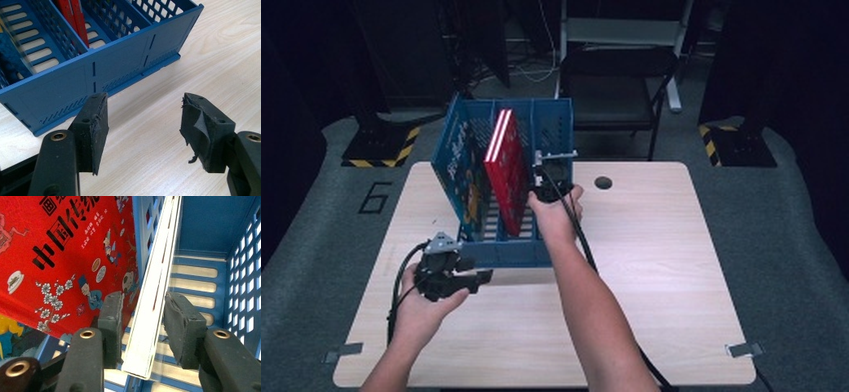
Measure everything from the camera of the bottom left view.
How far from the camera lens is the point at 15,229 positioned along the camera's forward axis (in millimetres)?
88

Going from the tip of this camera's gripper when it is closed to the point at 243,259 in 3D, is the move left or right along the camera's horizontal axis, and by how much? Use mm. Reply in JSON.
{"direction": "right", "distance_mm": 112}

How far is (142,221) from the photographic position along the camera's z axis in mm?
99

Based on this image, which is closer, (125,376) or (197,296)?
(125,376)

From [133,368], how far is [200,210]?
0.20 m

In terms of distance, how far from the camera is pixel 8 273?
0.297ft

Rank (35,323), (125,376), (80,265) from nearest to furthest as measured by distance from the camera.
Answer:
(35,323) → (80,265) → (125,376)

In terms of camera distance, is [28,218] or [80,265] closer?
[28,218]

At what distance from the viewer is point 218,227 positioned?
0.22 m

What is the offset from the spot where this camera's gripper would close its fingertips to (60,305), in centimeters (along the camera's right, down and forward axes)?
(-5.8, 0.2, 1.5)

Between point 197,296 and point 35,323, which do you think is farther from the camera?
point 197,296

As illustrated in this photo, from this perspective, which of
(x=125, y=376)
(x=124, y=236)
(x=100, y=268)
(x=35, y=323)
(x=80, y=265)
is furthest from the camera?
(x=125, y=376)

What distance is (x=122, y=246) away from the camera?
0.18m

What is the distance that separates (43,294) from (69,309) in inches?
1.13

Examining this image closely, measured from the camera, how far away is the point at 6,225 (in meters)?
0.08

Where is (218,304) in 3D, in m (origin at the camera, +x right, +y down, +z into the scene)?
(0.115, 0.013, 0.231)

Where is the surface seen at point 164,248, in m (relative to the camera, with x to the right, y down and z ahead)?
(0.021, -0.028, 0.111)

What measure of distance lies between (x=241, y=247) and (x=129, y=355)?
18.6 cm

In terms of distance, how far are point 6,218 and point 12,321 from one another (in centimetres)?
13.8

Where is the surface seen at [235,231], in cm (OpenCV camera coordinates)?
(12.9, -7.7, 21.9)

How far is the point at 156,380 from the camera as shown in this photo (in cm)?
20.3

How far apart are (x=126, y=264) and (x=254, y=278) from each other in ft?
0.40

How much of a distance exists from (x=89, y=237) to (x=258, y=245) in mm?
144

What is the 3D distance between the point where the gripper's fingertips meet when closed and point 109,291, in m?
0.08

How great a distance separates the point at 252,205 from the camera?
179 mm

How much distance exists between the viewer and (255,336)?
0.12 metres

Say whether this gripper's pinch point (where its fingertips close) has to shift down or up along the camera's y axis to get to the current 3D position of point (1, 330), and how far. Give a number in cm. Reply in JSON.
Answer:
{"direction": "down", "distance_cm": 3.0}
